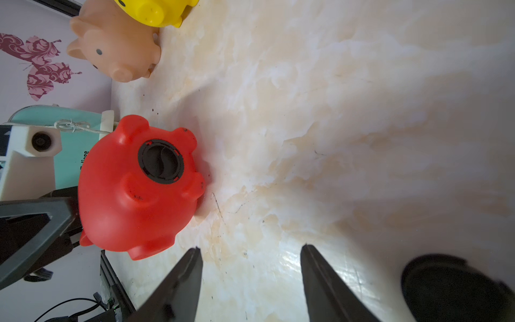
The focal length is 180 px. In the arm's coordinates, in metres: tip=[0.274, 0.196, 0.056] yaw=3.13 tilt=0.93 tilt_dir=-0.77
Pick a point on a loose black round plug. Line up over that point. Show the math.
Loose black round plug: at (451, 286)
Where the gripper would land: (297, 237)
Gap right in the picture ~ 0.073 m
Gap up in the picture ~ -0.002 m
Picture right, in the arm's axes = (cos(yaw), sin(yaw)) = (cos(3.13), sin(3.13)) = (-1.000, 0.012)
Picture up, in the arm's axes = (-sin(yaw), cos(yaw)) = (-0.012, -1.000)
Move = gap right * picture right + gap up * picture up = 0.073 * (-1.000, 0.012) + (-0.002) * (-0.012, -1.000) = (-0.073, 0.003) m
New position = tip + move = (0.274, 0.196) + (-0.073, 0.003) = (0.201, 0.199) m
Distance to move = sqrt((-0.073)**2 + 0.003**2) = 0.073 m
Lined up to begin with (within 0.02 m)? 0.073 >= 0.02, so no
